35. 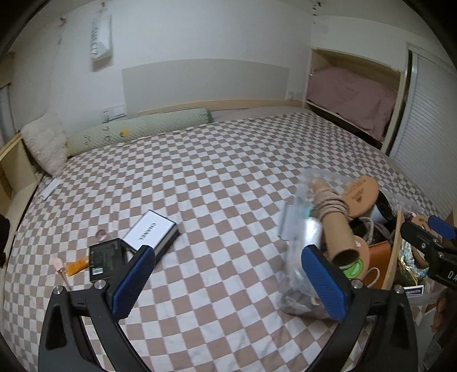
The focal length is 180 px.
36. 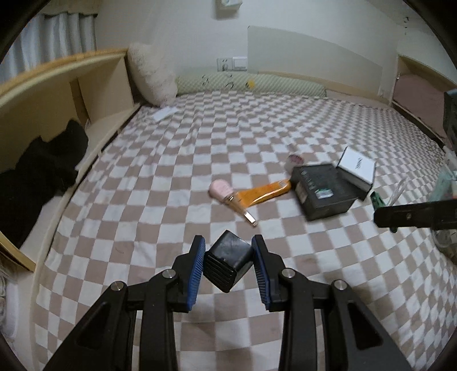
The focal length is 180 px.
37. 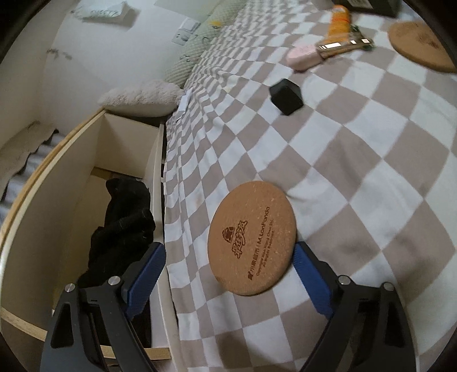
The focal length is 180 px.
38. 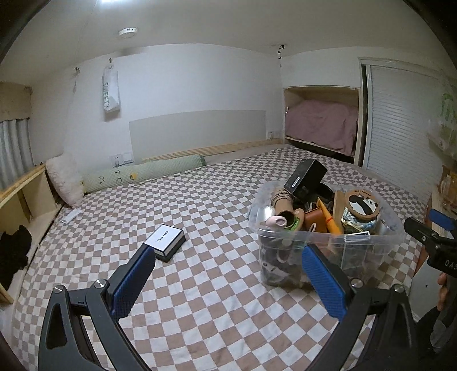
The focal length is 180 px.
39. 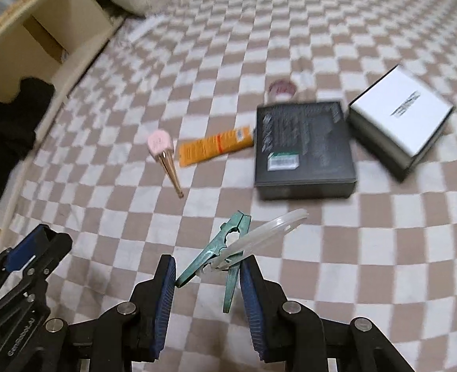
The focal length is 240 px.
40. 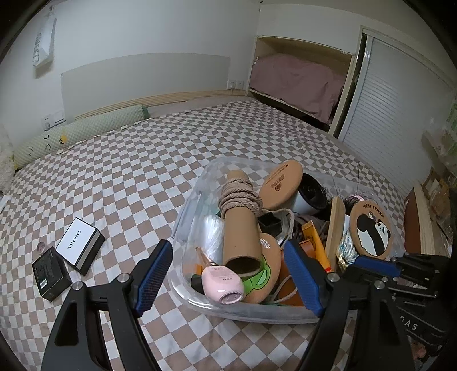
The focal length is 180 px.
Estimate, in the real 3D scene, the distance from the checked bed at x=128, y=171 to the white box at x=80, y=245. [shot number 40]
approx. 33.0 centimetres
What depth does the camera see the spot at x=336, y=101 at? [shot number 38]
approx. 119.3 centimetres
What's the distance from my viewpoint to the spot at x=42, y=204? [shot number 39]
approx. 34.5 centimetres
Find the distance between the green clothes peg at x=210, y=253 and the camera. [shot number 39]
approx. 12.2 centimetres
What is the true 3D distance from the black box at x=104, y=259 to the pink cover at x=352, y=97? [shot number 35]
approx. 154.1 centimetres
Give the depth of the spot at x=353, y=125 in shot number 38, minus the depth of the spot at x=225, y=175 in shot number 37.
73.9 centimetres
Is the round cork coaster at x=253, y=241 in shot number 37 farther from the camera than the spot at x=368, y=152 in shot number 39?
no
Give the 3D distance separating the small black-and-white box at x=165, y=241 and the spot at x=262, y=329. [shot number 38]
approx. 37.9 centimetres
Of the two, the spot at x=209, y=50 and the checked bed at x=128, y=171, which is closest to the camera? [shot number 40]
the checked bed at x=128, y=171
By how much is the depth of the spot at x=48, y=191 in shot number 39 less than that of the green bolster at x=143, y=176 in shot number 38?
71.8 centimetres
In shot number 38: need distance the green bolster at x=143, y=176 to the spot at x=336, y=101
approx. 172.5 centimetres
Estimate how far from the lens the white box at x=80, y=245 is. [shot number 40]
approx. 28.2 centimetres
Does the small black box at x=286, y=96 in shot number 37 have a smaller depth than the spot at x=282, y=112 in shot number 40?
yes
